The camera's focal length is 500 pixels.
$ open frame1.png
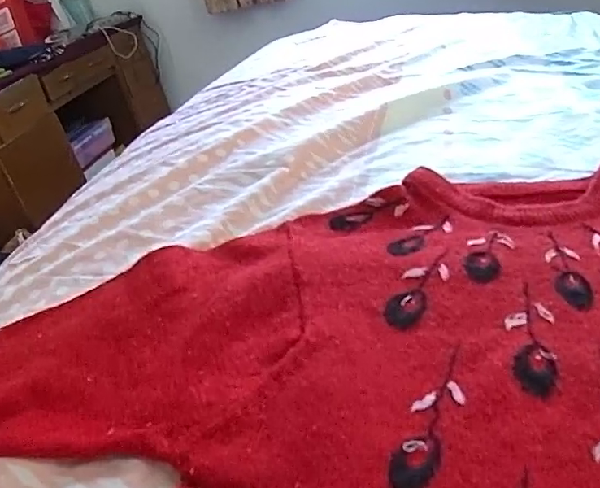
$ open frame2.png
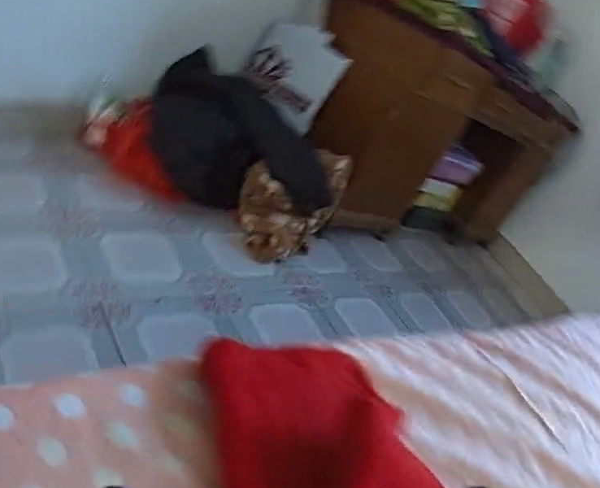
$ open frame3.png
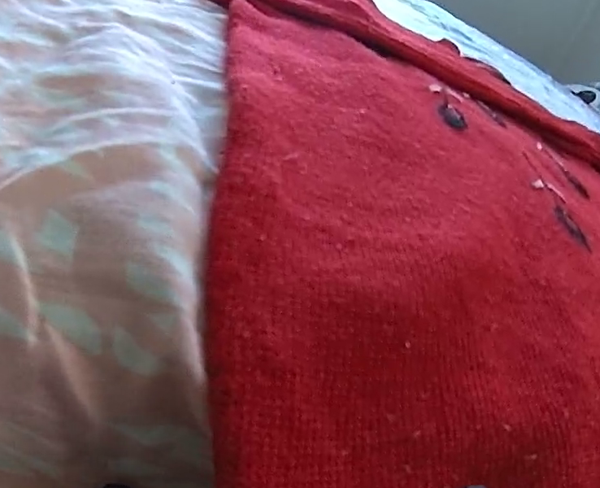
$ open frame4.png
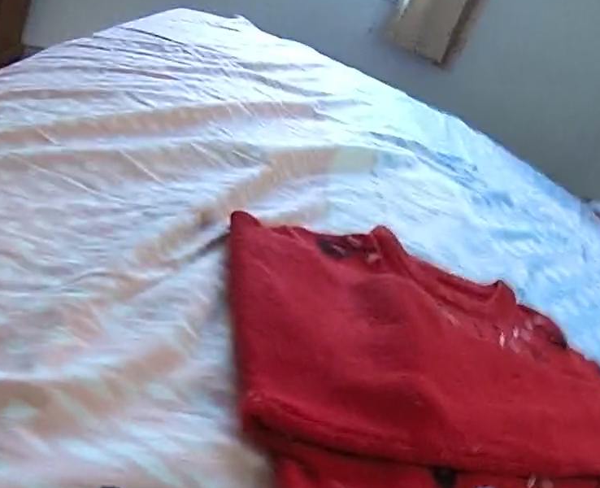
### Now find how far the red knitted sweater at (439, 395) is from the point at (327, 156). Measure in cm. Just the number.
34.2

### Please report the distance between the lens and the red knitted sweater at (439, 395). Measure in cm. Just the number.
25.7

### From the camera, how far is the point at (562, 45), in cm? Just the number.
207.0

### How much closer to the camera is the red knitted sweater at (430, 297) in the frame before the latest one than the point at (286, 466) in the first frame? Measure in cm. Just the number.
4.6

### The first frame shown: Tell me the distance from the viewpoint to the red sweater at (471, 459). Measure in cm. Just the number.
16.3

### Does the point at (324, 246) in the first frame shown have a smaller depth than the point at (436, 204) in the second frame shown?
Yes.

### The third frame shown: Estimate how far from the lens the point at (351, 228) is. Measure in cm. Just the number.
13.8

